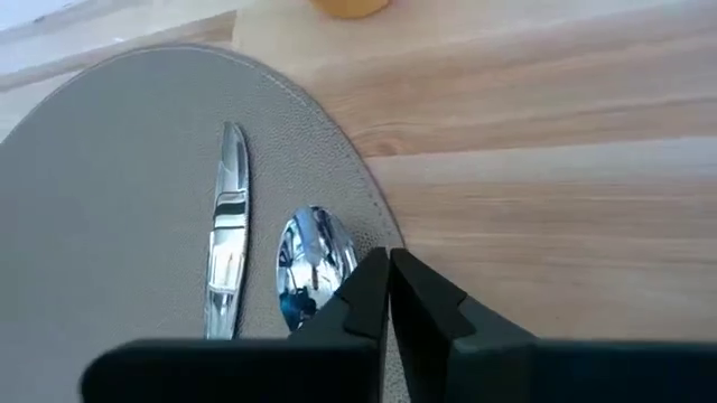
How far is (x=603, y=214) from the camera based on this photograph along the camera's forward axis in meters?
0.106

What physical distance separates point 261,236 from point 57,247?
14.8 centimetres

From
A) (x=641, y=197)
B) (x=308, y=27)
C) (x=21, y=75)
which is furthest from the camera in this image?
(x=21, y=75)

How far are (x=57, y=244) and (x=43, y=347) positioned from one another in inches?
2.23

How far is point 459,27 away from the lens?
0.446ft

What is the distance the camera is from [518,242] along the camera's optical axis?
0.373 ft

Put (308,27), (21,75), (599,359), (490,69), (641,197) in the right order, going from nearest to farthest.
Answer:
1. (599,359)
2. (641,197)
3. (490,69)
4. (308,27)
5. (21,75)

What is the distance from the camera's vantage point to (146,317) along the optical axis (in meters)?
0.171

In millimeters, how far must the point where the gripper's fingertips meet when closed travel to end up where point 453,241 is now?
25

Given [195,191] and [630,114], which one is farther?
[195,191]

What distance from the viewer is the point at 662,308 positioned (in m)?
0.096

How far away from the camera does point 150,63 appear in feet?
0.691

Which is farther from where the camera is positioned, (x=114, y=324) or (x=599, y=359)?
(x=114, y=324)

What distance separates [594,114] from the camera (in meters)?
0.112

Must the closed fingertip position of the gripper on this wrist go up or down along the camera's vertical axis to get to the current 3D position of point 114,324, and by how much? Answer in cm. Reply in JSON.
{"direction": "down", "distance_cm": 4.3}

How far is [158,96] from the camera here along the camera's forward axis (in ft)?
0.659

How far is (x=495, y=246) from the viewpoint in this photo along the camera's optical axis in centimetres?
11.6

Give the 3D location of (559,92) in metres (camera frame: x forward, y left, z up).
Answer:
(0.118, -0.065, 0.035)

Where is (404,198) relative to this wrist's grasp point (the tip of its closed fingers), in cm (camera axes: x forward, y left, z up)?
(2.2, -0.6, 1.9)

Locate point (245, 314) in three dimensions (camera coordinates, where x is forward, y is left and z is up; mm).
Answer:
(149, 46, -46)

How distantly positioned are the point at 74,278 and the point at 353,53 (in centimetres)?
19.2

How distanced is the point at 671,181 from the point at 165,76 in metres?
0.229

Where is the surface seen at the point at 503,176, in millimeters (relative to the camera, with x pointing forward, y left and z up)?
(119, -48, 8)

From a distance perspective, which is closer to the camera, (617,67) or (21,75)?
(617,67)

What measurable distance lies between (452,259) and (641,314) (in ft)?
0.171

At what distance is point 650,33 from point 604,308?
8.4cm

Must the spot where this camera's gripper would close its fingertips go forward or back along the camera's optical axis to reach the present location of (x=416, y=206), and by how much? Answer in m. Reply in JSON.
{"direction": "forward", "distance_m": 0.020}
